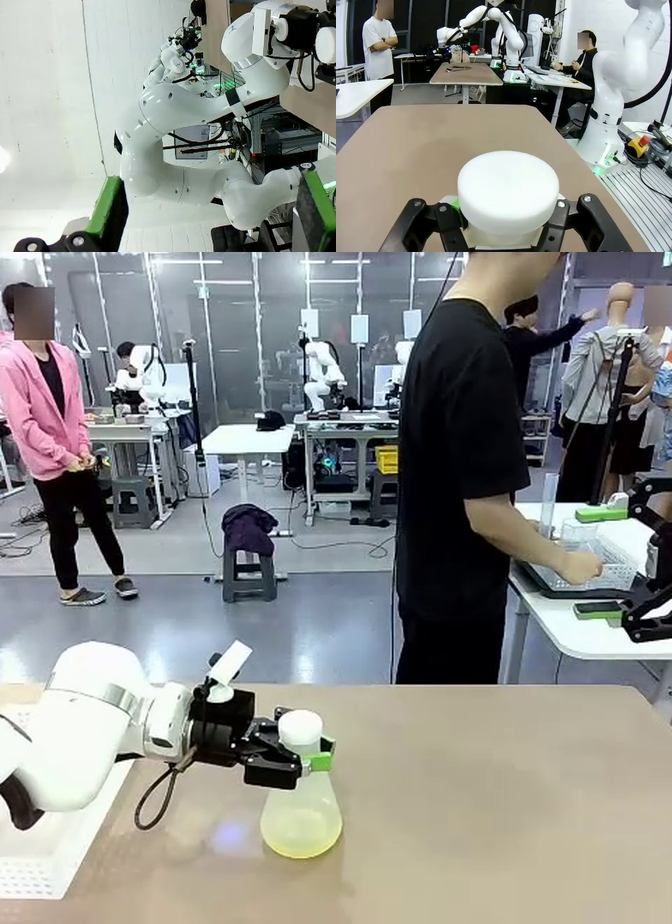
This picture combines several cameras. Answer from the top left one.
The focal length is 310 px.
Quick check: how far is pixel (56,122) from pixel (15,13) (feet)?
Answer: ~6.3 feet
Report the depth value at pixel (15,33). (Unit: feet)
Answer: Roughly 14.7 feet from the viewpoint.
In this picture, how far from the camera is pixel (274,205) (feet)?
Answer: Approximately 2.8 feet.
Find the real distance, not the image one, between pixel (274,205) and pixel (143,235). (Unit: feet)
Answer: Close to 10.7 feet.
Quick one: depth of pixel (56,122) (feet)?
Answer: 16.3 feet from the camera.
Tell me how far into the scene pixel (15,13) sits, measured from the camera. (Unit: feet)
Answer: Somewhere near 14.4 feet.
